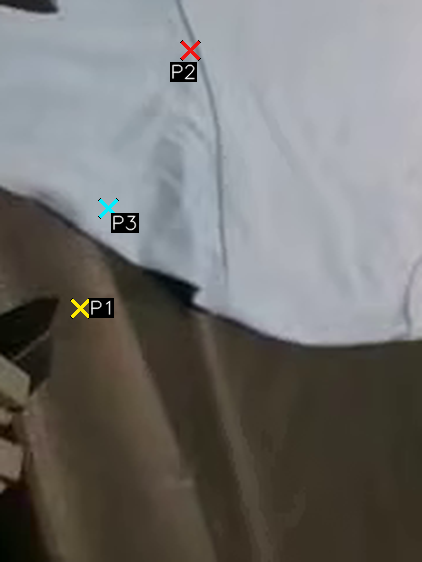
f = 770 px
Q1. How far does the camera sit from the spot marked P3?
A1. 10.9 inches

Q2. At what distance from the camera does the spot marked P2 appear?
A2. 12.1 inches

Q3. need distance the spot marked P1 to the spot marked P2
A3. 4.6 inches

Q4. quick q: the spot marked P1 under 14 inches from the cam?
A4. yes

